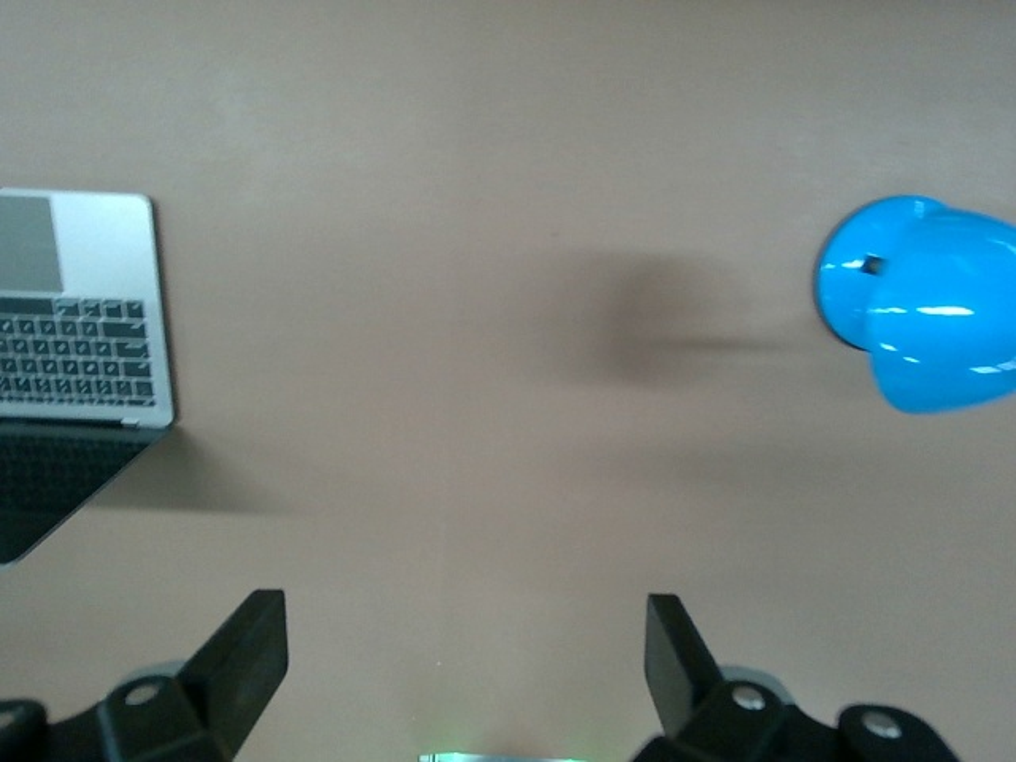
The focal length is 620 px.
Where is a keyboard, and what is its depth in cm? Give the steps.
Location: (69, 350)
Edge pixels: (76, 404), (79, 298)
Span in the image = sqrt((79 - 76)^2 + (404 - 298)^2) = 106 px
Real span: about 10.2 cm
Distance from the camera = focal length * real span / span in the image = 620 * 10.2 / 106 = 59.7 cm
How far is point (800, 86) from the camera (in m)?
0.52
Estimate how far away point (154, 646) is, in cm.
65.6
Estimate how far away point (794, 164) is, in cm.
53.2
